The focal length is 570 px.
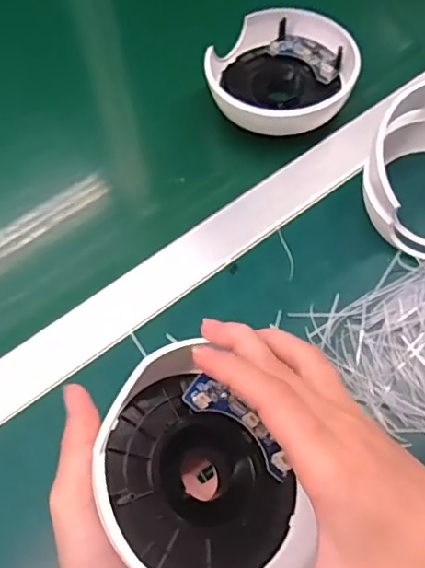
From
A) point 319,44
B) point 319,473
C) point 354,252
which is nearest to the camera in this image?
point 319,473

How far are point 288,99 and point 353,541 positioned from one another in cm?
38.4

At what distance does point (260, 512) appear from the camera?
0.869 ft

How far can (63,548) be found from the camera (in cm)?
22.6

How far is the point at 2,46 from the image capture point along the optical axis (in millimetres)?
913

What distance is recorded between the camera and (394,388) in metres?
0.364

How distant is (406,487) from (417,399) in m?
0.158

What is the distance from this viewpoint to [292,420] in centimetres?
21.5

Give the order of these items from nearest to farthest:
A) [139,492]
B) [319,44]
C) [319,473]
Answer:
[319,473]
[139,492]
[319,44]

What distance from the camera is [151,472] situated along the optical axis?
0.251 metres

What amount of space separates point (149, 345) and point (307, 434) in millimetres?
187

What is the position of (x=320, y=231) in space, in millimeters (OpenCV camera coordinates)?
(79, -37, 427)

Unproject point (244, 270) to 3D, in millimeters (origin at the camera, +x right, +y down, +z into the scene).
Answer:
(23, -9, 413)

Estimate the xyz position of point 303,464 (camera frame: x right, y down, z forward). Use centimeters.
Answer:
(3.4, 6.8, 20.9)

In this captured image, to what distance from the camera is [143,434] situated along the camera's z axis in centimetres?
25.8

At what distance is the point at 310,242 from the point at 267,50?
185 mm

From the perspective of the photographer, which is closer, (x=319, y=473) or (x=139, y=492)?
(x=319, y=473)

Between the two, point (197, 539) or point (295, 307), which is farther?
point (295, 307)

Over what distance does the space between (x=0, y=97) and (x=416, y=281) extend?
788 millimetres

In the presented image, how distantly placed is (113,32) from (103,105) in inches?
5.42

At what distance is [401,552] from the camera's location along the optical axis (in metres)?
0.201

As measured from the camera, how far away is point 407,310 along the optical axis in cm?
39.0

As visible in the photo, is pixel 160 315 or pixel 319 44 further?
pixel 319 44
